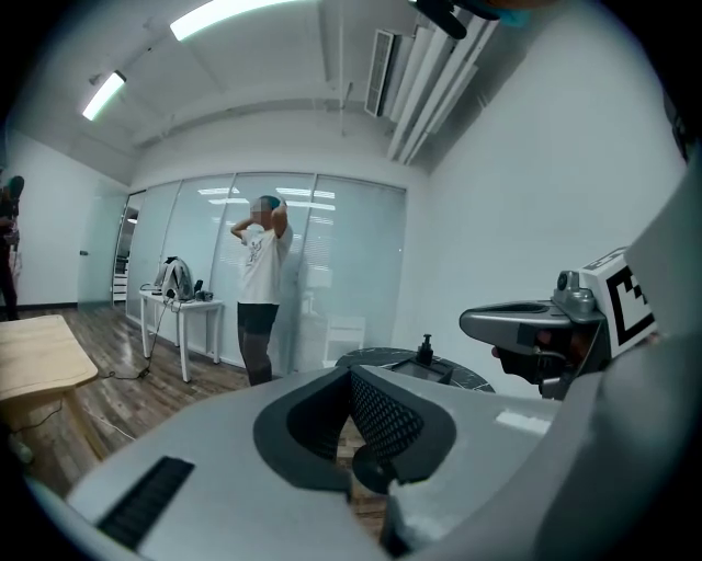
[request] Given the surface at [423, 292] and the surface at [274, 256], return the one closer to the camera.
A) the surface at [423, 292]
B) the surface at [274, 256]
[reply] B
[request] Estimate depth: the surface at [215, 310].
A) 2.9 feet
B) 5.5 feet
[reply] B
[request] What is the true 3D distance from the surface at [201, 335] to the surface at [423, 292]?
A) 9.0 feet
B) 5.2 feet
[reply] A
